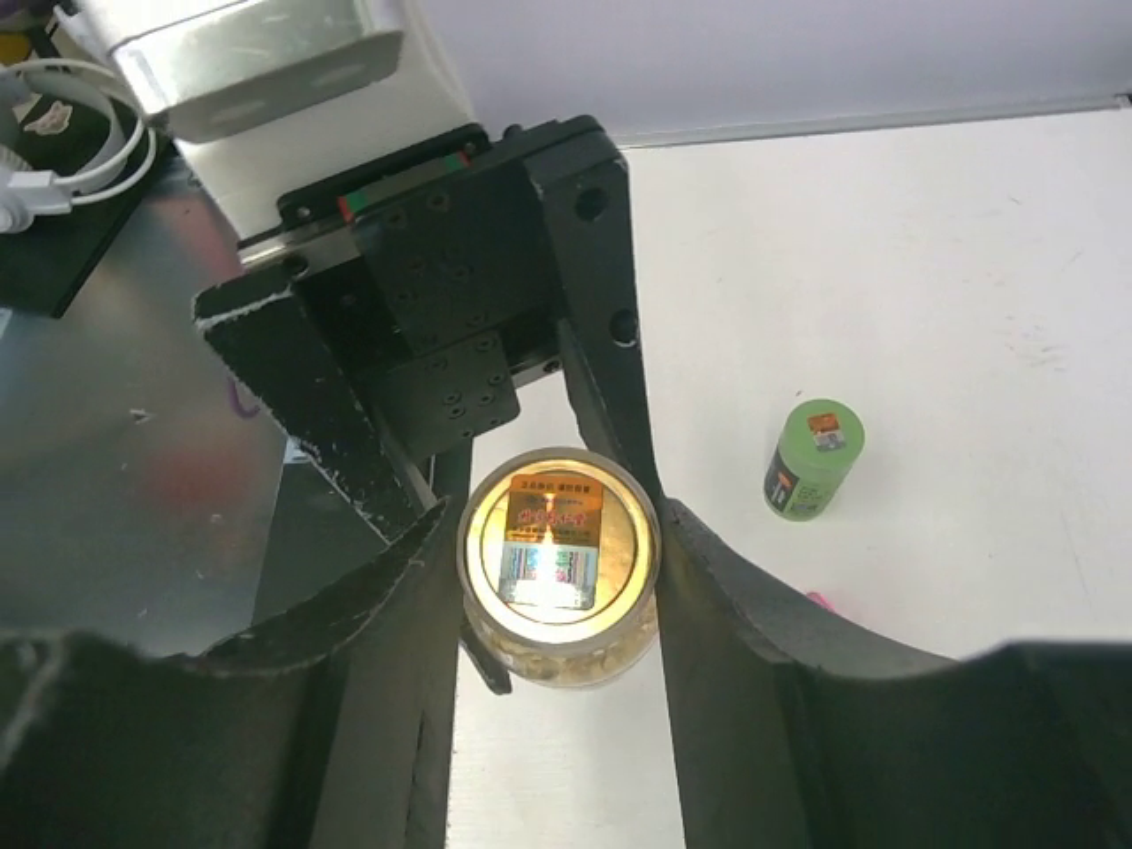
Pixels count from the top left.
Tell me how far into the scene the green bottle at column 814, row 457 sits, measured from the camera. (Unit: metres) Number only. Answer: 0.430
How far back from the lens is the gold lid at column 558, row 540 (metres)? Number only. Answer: 0.134
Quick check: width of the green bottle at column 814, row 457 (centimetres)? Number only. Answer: 4.8
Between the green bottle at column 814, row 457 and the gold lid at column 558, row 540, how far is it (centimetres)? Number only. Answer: 33.5
